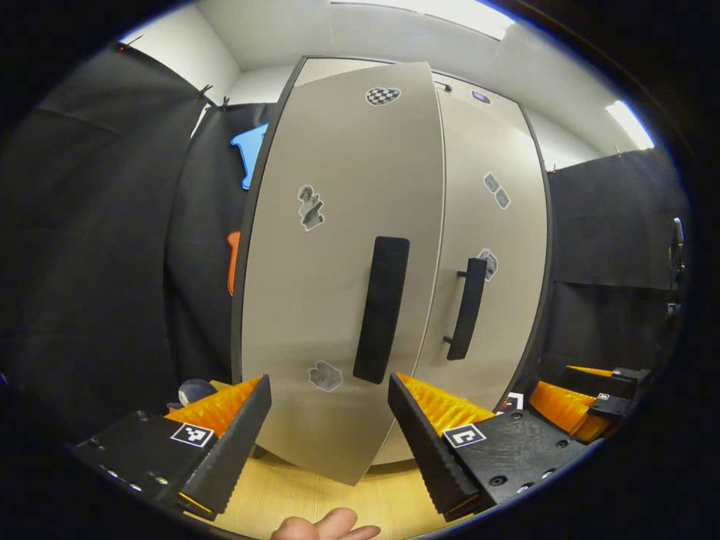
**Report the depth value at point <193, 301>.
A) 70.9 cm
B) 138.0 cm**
A

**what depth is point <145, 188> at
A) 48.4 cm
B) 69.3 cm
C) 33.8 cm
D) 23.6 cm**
A

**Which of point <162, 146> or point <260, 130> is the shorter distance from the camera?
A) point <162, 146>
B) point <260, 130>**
A

